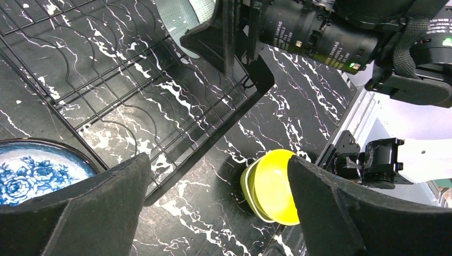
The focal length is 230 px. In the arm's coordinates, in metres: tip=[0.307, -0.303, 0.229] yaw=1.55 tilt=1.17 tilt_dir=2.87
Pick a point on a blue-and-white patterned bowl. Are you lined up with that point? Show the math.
Blue-and-white patterned bowl: at (44, 165)
Going straight down, the gripper lands at: (145, 171)
Offset right in the picture ≈ -0.110 m
Offset up in the picture ≈ 0.000 m
Picture right, in the arm's axes = (cos(yaw), sin(yaw)) = (cos(1.55), sin(1.55)) = (0.021, 1.000)
Picture up, in the arm's axes = (-sin(yaw), cos(yaw)) = (-1.000, 0.021)
Move = offset right * picture right + offset up * picture up = -0.110 * (0.021, 1.000) + 0.000 * (-1.000, 0.021) = (-0.002, -0.110) m
Target = tip + move = (0.307, -0.303) + (-0.002, -0.110) = (0.305, -0.413) m
Distance to move = sqrt((-0.002)^2 + (-0.110)^2) = 0.110 m
Lined up (within 0.02 m)? 0.110 >= 0.02, so no
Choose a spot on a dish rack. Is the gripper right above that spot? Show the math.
Dish rack: at (140, 100)
Going straight down, the gripper lands at: (145, 171)
Offset right in the picture ≈ -0.016 m
Offset up in the picture ≈ 0.104 m
Picture right, in the arm's axes = (cos(yaw), sin(yaw)) = (cos(1.55), sin(1.55)) = (0.021, 1.000)
Picture up, in the arm's axes = (-sin(yaw), cos(yaw)) = (-1.000, 0.021)
Move = offset right * picture right + offset up * picture up = -0.016 * (0.021, 1.000) + 0.104 * (-1.000, 0.021) = (-0.104, -0.014) m
Target = tip + move = (0.307, -0.303) + (-0.104, -0.014) = (0.203, -0.317) m
Distance to move = sqrt((-0.104)^2 + (-0.014)^2) = 0.105 m
Lined up (within 0.02 m)? 0.105 >= 0.02, so no
